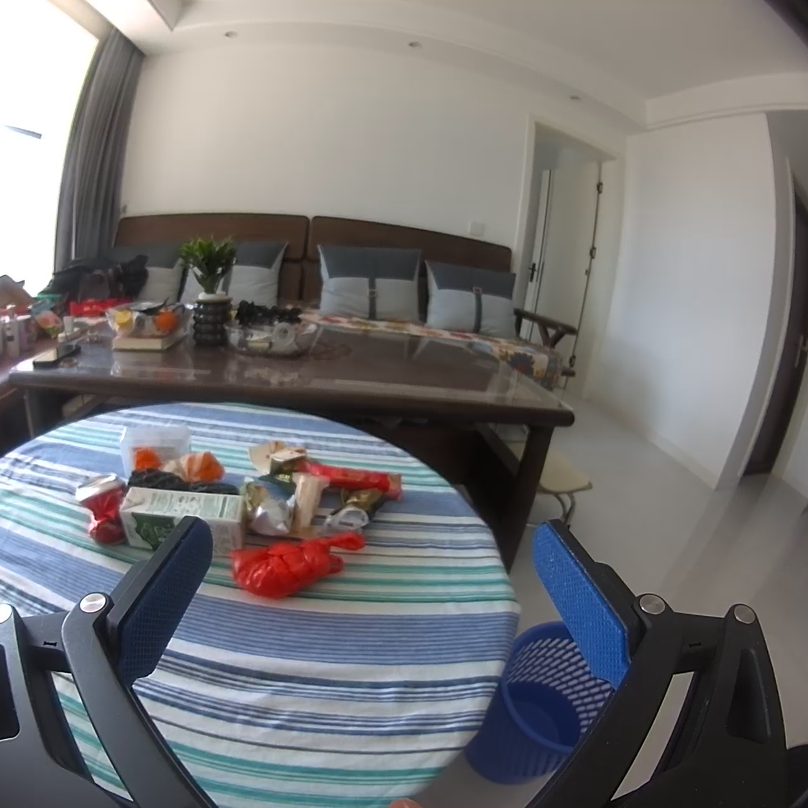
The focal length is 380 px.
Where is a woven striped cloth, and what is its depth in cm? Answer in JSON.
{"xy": [344, 691], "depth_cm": 21.4}
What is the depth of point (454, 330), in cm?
210.0
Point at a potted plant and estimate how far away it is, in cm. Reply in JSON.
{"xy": [209, 259], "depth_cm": 83.8}
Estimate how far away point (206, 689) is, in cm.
19.3
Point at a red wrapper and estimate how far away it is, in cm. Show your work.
Pixel: (340, 478)
Endpoints: (296, 469), (400, 487)
Apparent span = √((400 − 296)² + (487 − 469)²) = 106 px
True span ≈ 12.8 cm
Depth = focal length × true span ÷ apparent span = 380 × 12.8 ÷ 106 = 45.9 cm
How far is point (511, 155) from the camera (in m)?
2.059
